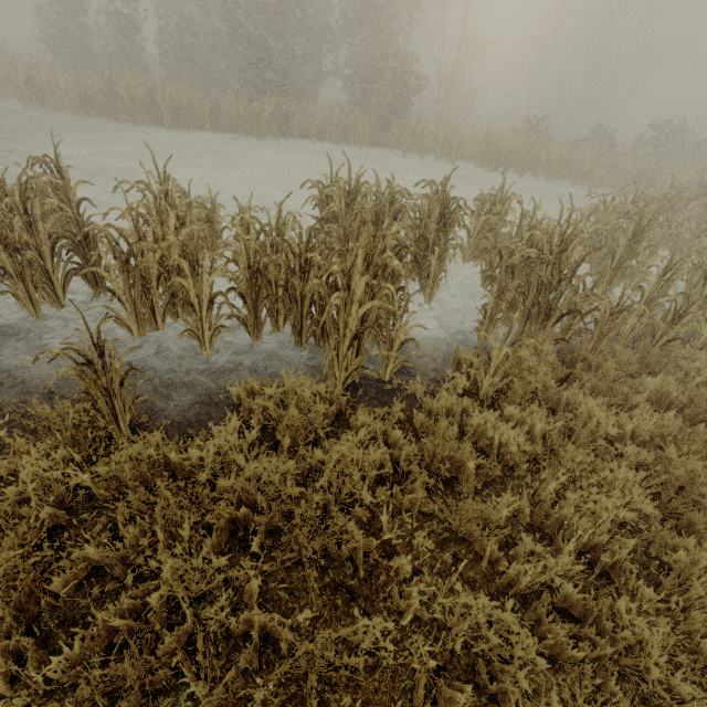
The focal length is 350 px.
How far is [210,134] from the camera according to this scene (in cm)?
1709

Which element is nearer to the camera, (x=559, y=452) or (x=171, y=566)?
(x=171, y=566)

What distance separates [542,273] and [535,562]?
359 cm

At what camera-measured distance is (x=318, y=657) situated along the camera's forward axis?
2.15 metres

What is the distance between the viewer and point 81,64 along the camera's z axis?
22.0m

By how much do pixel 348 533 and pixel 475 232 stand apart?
22.3 feet

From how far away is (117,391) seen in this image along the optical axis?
9.87ft

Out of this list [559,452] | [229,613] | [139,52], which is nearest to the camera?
[229,613]

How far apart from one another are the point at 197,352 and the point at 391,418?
2.67 meters

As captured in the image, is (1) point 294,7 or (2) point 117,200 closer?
(2) point 117,200

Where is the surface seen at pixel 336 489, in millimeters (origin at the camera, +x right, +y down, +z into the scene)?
(-148, 1177, 3051)

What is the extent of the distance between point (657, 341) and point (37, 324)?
337 inches

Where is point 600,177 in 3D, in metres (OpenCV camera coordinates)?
(11.75, -8.39, 16.83)

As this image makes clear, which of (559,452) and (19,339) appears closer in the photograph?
(559,452)

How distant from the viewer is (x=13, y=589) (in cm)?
219

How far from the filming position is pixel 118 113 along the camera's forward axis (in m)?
16.9

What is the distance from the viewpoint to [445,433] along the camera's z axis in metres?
3.22

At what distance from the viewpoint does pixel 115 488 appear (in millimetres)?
2914

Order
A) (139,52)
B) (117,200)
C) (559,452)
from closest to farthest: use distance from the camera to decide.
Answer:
(559,452) < (117,200) < (139,52)

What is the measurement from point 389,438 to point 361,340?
1143 mm

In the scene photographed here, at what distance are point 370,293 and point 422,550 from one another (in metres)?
2.44

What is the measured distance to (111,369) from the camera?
2.87 m

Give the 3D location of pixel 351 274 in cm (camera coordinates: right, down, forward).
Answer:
(-2, -72, 322)
